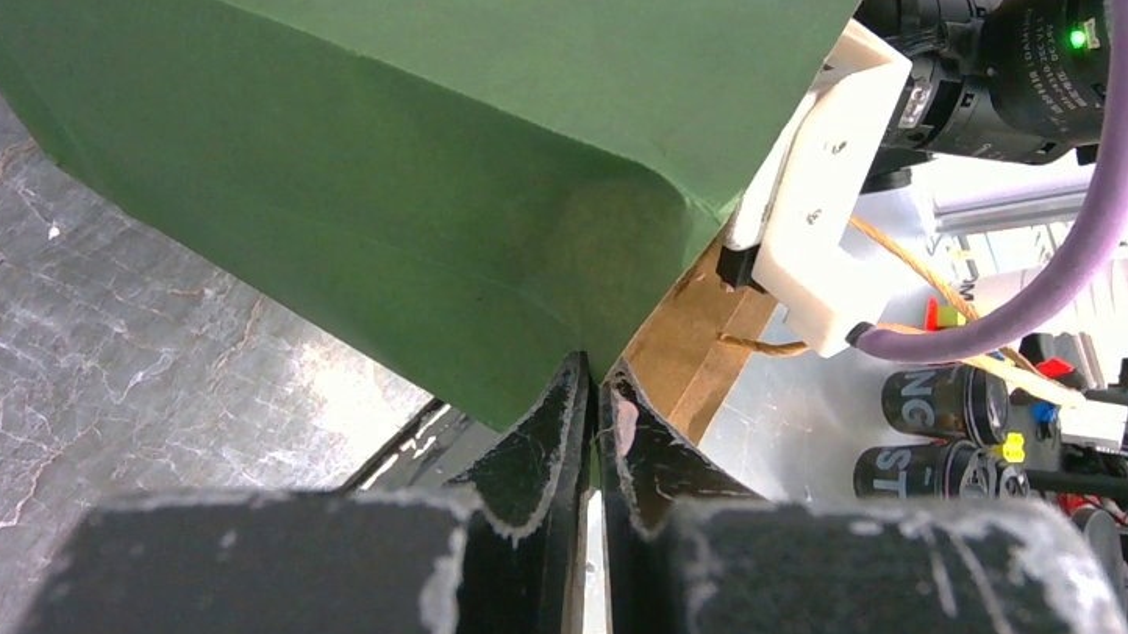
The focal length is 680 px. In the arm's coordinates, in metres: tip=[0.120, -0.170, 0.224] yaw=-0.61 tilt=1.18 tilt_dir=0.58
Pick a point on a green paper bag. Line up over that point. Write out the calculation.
Green paper bag: at (436, 102)
Spot straight below the gripper: (498, 363)
Offset right in the image ≈ -0.040 m
Offset up in the image ≈ 0.048 m
Image right, in the arm's axes = (cos(yaw), sin(yaw)) = (cos(-0.61), sin(-0.61)) = (0.820, -0.573)
Image up, in the arm's axes = (-sin(yaw), cos(yaw)) = (0.573, 0.820)
Move = offset right × image right + offset up × image up = -0.040 × (0.820, -0.573) + 0.048 × (0.573, 0.820) = (-0.005, 0.062) m
New position = tip + move = (0.120, -0.170) + (-0.005, 0.062) = (0.115, -0.108) m
Length of the move = √((-0.005)² + 0.062²) = 0.062 m
Lined up already (within 0.02 m)? 0.062 ≥ 0.02, so no
